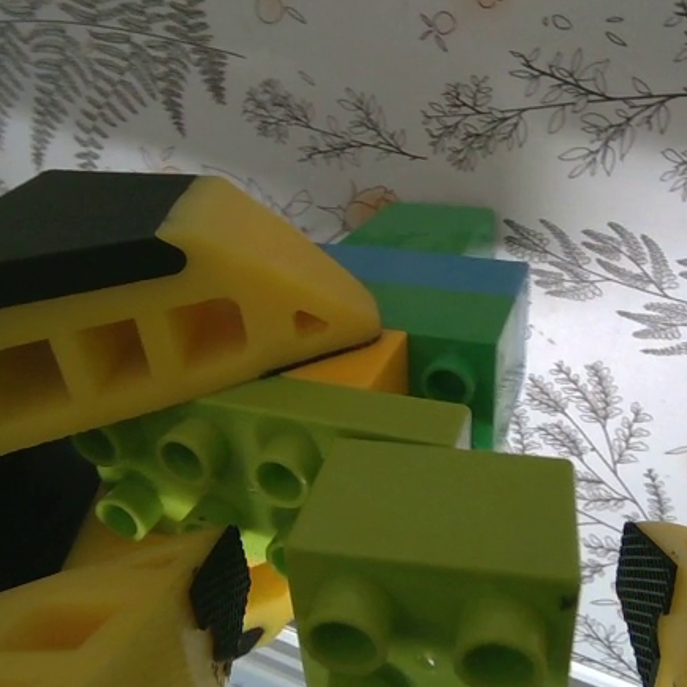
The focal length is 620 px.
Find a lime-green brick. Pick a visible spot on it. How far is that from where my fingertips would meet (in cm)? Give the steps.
Where the fingertips would meet: pixel (433, 553), depth ≈ 9.3 cm
Lime-green brick: pixel (437, 548), depth ≈ 6.4 cm
Forward = object depth - fingertip depth = 6.4 - 9.3 = -2.9 cm
Right of the fingertips ≈ 0.0 cm
Down from the fingertips ≈ -1.2 cm
Total distance = √(forward² + right² + down²) = √((-2.9)² + 0.0² + (-1.2)²) = 3.1 cm
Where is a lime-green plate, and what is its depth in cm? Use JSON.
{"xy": [231, 445], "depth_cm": 9.1}
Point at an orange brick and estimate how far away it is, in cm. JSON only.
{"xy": [361, 366], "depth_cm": 9.8}
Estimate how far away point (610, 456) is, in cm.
19.7
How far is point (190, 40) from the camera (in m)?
0.187
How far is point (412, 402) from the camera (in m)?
0.088
